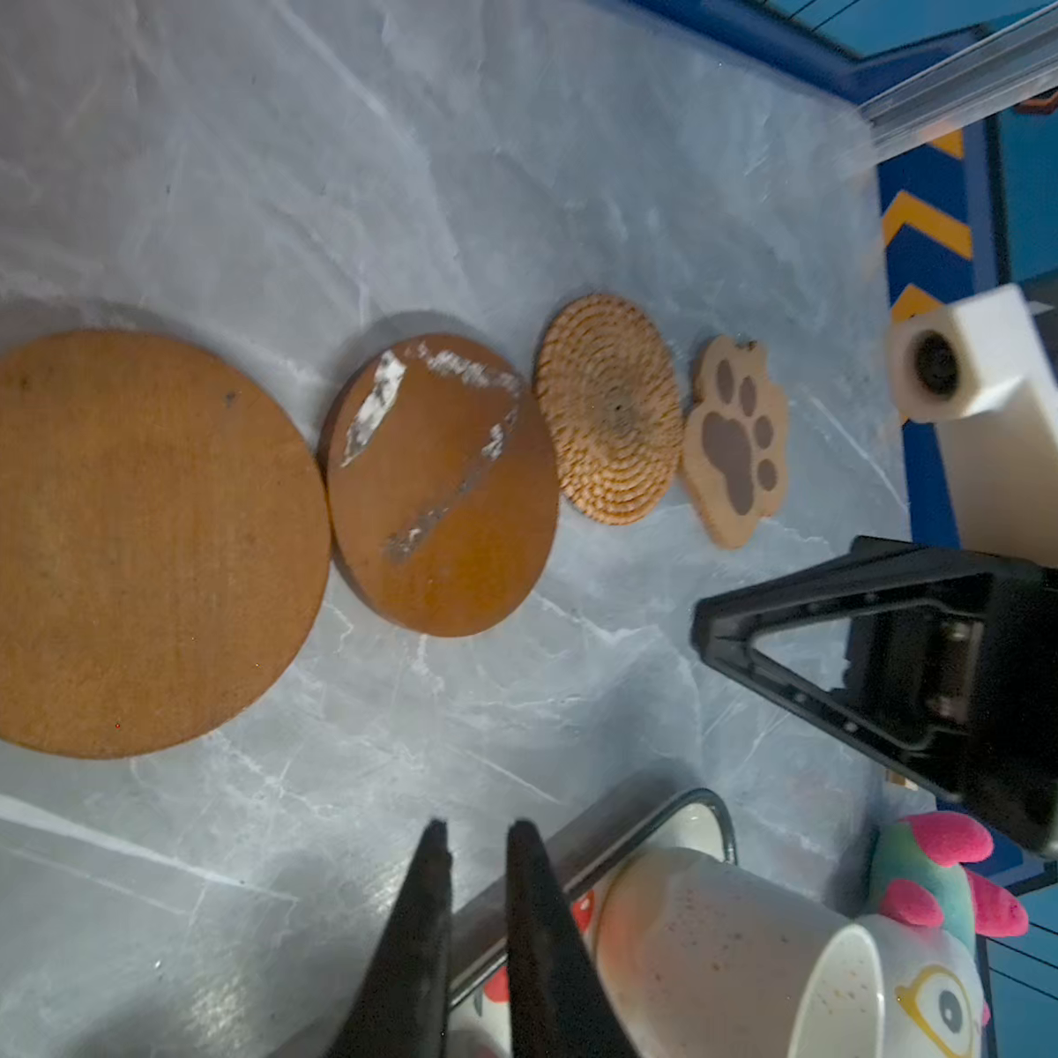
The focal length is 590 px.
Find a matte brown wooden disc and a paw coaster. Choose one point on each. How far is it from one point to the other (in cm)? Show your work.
Matte brown wooden disc: at (106, 545), depth: about 16.1 cm
Paw coaster: at (741, 416), depth: about 36.6 cm
Difference across the image: about 27.0 cm
Depth difference = 36.6 - 16.1 = 20.5 cm
Distance = sqrt(difference across the image^2 + depth difference^2) = sqrt(27.0^2 + 20.5^2) = 33.9 cm
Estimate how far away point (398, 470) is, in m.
0.214
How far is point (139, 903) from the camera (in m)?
0.174
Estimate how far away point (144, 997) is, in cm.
17.4
